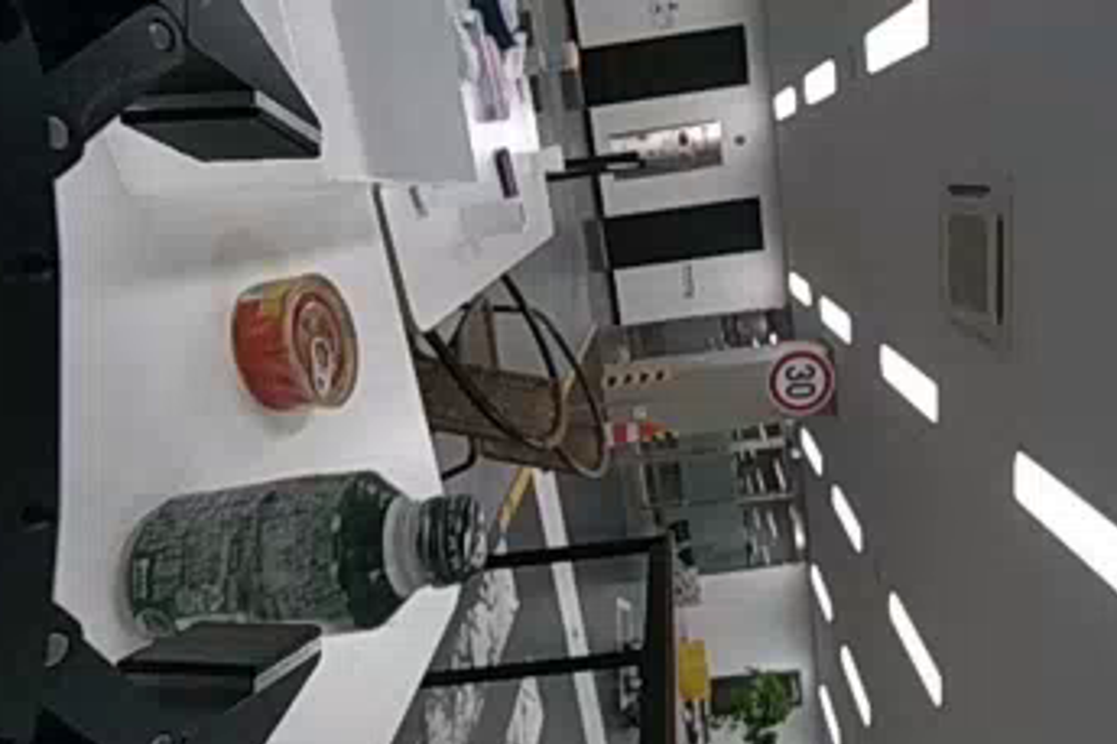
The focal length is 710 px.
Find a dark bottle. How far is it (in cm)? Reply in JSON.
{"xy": [261, 557], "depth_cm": 27.1}
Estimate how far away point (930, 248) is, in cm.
443.7
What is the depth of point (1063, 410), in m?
3.106
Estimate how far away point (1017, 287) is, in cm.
336.9
